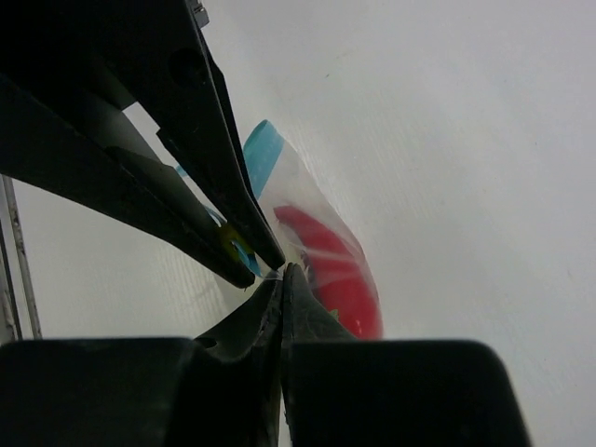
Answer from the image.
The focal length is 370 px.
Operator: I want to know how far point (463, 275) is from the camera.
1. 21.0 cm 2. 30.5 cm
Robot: 2
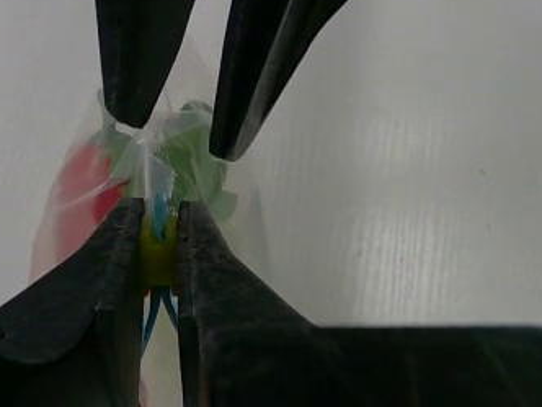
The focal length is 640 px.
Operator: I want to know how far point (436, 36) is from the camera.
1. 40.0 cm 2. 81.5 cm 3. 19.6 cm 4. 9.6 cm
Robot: 1
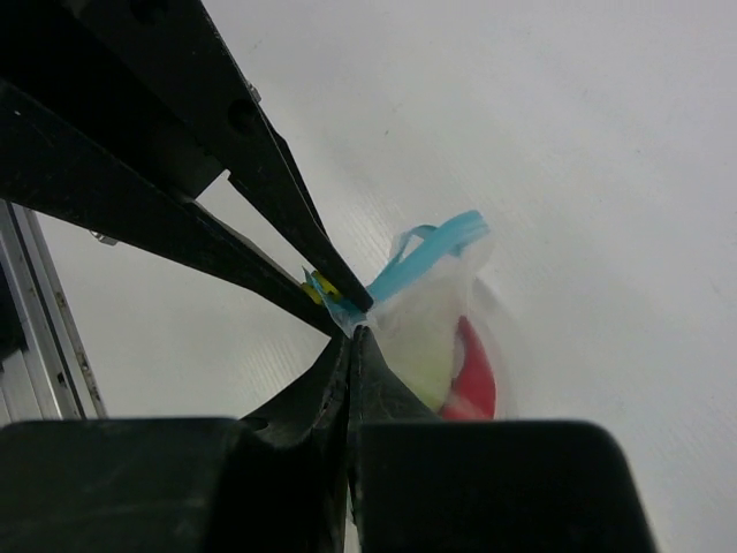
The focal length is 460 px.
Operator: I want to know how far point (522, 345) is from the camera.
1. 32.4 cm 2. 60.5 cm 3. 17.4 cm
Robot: 1
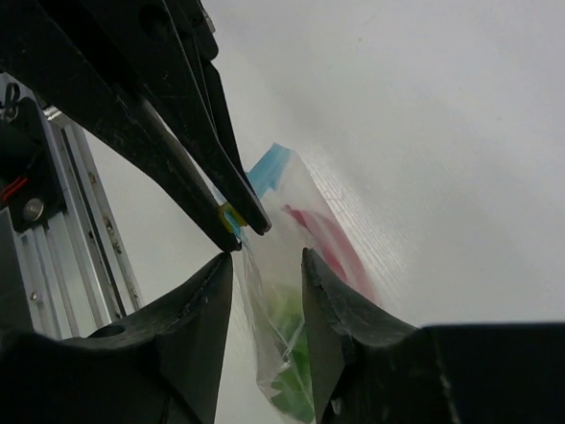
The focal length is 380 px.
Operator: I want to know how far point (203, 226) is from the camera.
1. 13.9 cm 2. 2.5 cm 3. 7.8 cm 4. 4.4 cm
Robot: 1
